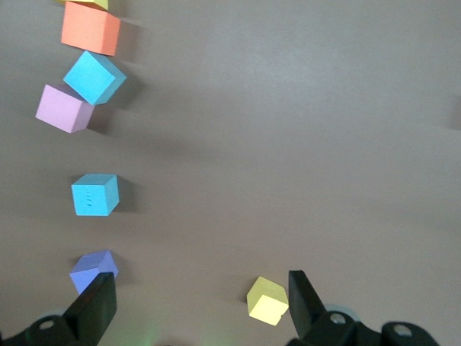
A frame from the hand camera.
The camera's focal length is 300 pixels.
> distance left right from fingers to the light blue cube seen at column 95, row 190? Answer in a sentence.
The sideways correction needed to align the end effector with the light blue cube seen at column 95, row 190 is 20.8 centimetres to the left.
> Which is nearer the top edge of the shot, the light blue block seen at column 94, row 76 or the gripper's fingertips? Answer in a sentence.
The light blue block seen at column 94, row 76 is nearer the top of the shot than the gripper's fingertips.
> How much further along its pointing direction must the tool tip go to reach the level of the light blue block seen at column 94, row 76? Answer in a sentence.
The fingertips would draw level with the light blue block seen at column 94, row 76 after a forward move of 31.9 centimetres.
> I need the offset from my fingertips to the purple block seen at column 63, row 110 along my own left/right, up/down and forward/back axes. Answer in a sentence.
The move that takes the tool tip to the purple block seen at column 63, row 110, in its own frame, is 24.2 centimetres to the left, 11.8 centimetres up and 32.8 centimetres forward.
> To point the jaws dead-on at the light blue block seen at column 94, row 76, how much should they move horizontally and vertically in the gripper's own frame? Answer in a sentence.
To center the light blue block seen at column 94, row 76 on the tool axis, the gripper moves 18.6 centimetres to the left and 16.9 centimetres up.
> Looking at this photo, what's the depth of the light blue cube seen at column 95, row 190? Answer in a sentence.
In camera coordinates, the light blue cube seen at column 95, row 190 has a depth of 51.6 centimetres.
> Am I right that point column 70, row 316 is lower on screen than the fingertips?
Yes.
